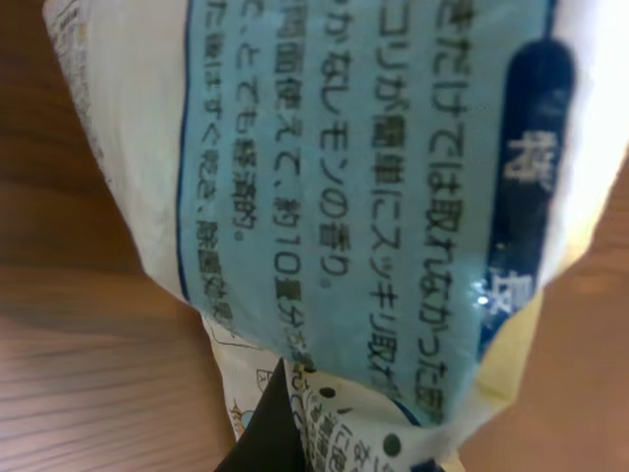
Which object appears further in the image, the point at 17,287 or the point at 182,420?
the point at 182,420

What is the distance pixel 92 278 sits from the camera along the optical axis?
144 millimetres

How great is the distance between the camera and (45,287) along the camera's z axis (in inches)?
5.35

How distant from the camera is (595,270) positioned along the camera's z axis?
407mm

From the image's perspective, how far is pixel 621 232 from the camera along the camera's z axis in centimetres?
45.7

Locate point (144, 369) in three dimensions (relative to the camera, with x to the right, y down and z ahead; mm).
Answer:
(-61, 48, 154)

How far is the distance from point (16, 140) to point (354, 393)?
0.131m

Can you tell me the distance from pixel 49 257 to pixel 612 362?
501 millimetres

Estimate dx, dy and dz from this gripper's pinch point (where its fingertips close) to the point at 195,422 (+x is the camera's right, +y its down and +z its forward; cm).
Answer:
(-4.6, 3.8, 6.9)

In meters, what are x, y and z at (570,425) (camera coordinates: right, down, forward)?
(0.221, 0.164, 0.362)

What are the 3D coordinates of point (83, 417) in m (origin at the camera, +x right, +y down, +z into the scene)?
(-0.077, 0.060, 0.141)

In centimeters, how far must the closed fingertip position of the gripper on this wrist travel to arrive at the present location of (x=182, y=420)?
9.1

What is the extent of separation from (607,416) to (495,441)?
0.203 metres

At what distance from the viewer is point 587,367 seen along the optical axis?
0.388m

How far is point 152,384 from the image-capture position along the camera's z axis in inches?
6.10

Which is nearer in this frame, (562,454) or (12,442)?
(12,442)

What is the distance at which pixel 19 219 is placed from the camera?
13.2cm

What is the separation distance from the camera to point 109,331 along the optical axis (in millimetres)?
147

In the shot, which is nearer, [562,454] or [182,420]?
[182,420]

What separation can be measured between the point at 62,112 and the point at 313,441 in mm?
135

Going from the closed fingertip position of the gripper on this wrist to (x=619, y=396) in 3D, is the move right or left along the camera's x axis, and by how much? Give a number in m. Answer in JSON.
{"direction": "right", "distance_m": 0.315}

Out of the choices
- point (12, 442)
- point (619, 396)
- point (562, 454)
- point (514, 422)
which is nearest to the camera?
point (12, 442)

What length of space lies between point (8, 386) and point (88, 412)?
0.083 ft

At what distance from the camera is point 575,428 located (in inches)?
14.48

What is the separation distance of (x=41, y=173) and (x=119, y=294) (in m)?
0.047

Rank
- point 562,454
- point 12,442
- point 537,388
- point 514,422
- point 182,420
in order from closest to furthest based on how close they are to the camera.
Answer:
point 12,442
point 182,420
point 514,422
point 537,388
point 562,454

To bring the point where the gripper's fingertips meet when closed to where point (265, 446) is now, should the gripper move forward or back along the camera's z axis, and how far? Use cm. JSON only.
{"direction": "back", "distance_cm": 3.4}
